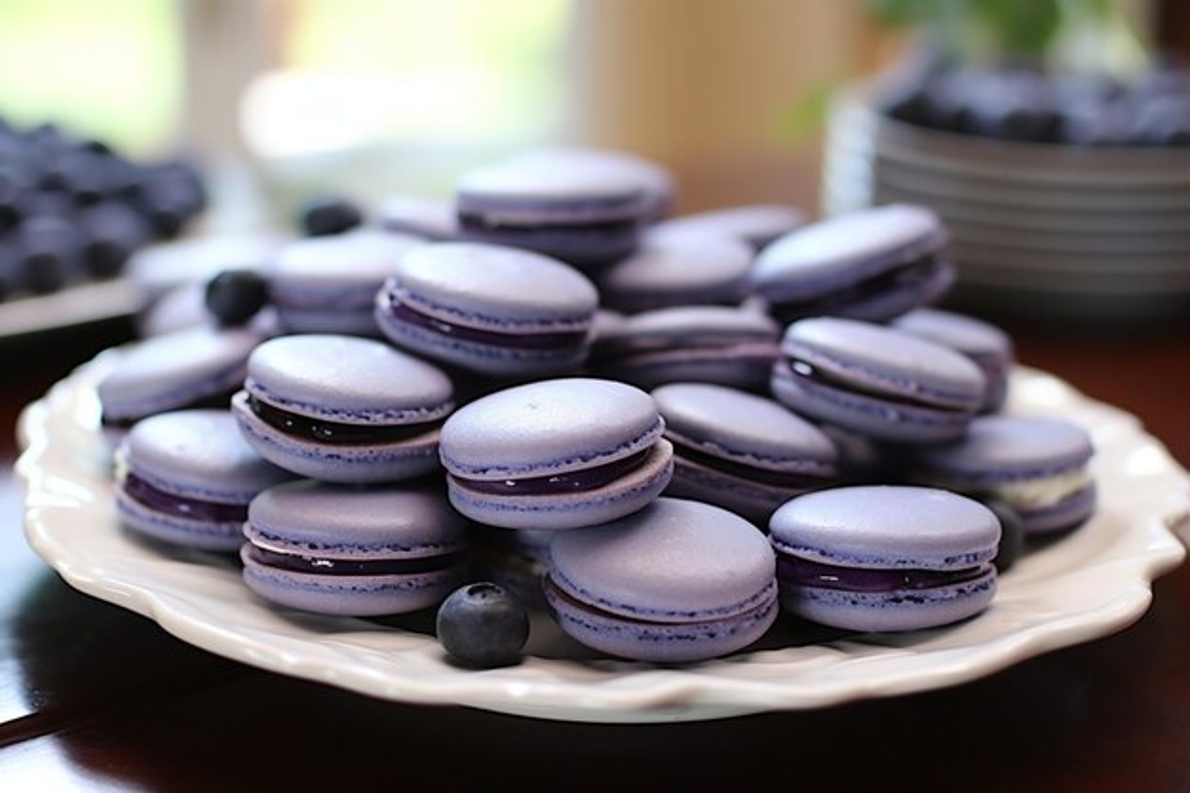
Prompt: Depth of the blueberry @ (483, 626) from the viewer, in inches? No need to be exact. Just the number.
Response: 20

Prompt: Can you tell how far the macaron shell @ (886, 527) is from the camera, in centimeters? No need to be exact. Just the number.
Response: 52

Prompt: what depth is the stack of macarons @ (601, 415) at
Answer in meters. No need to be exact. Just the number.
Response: 0.51

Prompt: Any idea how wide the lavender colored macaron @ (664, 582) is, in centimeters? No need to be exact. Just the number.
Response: 4

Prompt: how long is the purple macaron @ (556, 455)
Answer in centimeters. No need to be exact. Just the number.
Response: 4

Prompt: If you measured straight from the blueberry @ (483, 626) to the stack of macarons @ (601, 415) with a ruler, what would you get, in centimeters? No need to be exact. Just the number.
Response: 5

